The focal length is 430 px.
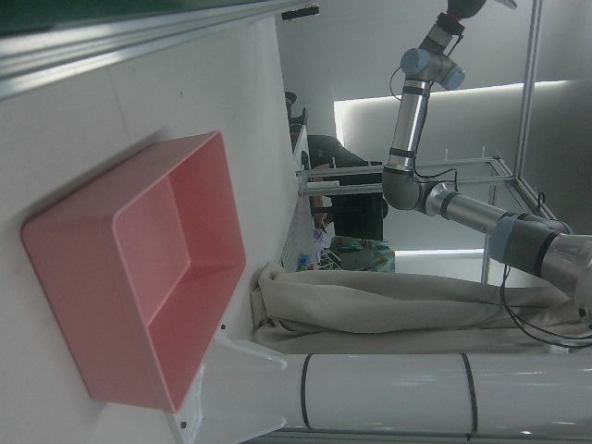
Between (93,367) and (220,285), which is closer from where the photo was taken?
(93,367)

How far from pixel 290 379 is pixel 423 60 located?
3.212 feet

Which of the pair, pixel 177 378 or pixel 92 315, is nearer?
pixel 92 315

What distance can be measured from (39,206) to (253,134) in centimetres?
84.7

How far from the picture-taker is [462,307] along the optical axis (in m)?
1.084

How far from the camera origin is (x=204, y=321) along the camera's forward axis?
23.45 inches

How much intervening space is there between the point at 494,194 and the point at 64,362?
2.040 metres

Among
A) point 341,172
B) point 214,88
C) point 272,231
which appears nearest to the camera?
point 214,88

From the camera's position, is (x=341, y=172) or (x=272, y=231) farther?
(x=341, y=172)

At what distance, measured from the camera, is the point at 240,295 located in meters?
1.029

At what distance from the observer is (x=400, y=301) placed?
1.089 metres

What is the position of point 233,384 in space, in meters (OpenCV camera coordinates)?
(-0.109, 0.277, 0.719)

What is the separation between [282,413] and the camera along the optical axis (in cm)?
69.6

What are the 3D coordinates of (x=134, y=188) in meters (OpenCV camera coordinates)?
(-0.163, -0.032, 0.426)

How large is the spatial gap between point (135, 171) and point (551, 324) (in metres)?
1.016

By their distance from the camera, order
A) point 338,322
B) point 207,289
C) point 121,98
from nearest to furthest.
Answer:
point 121,98
point 207,289
point 338,322

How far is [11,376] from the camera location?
1.219 feet

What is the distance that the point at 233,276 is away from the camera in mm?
701

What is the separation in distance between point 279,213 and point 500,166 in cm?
108.4

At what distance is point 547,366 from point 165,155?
0.645 m

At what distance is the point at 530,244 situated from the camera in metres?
0.984

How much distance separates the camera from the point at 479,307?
1087 mm

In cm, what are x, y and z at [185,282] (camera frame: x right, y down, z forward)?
(-18.5, 10.2, 69.8)
